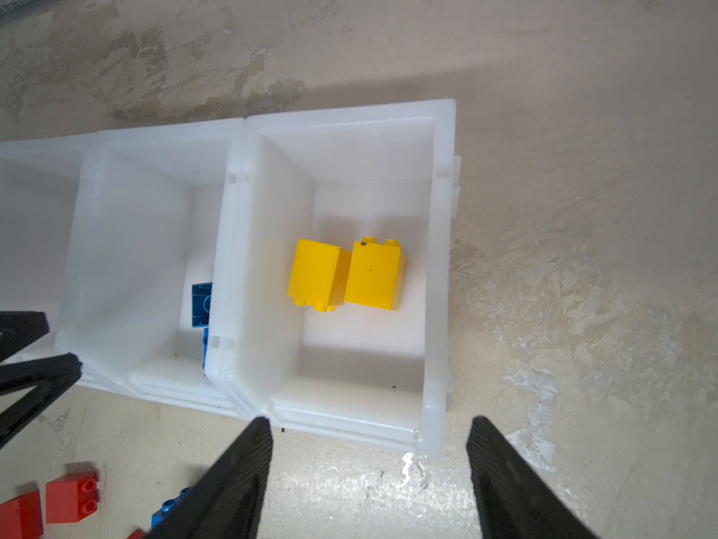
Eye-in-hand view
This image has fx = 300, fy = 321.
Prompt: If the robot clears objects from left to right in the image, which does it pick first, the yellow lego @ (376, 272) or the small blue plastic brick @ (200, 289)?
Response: The small blue plastic brick.

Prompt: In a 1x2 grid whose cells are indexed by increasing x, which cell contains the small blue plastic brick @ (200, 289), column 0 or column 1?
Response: Column 0.

